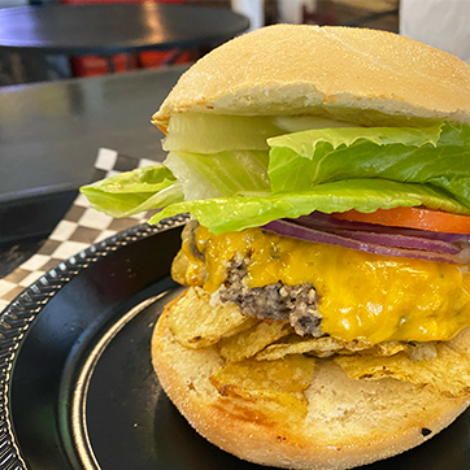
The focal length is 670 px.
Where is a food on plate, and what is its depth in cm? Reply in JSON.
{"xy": [327, 243], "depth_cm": 21.6}
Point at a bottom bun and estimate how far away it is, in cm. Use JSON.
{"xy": [329, 416], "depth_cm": 22.0}
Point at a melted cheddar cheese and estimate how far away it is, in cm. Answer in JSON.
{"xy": [352, 282], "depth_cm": 21.2}
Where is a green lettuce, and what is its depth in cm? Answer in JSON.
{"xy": [343, 177], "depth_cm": 21.1}
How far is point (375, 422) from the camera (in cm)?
21.9
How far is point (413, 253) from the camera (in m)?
0.219
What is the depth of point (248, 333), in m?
0.232
